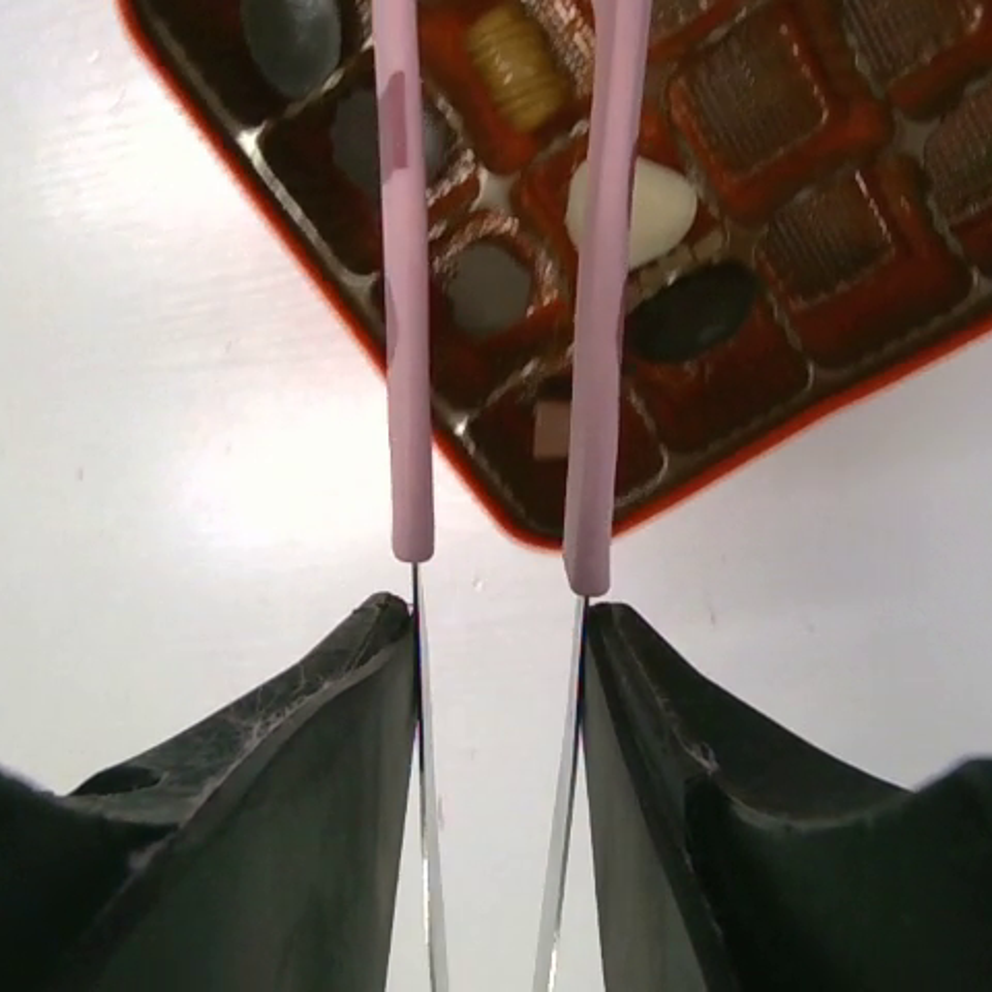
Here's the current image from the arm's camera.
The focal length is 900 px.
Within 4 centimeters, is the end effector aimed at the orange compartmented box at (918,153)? nope
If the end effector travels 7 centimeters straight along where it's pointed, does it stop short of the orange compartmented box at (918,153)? yep
